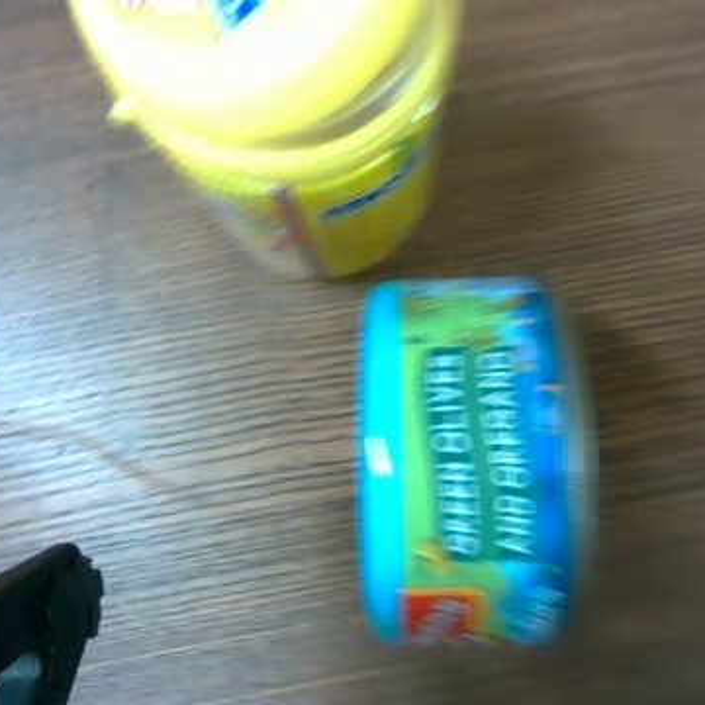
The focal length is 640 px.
[request] alignment move for the yellow tub at (282,91)? No need to be exact.
[reply] 2cm to the left, 7cm up.
[request] Would the yellow tub at (282,91) remain out ahead of the end effector after it moves 3.6cm forward? Yes or no?
[reply] No.
[request] need to line the fingers up with the tin can at (478,457), which way, left or right?
[reply] Right.
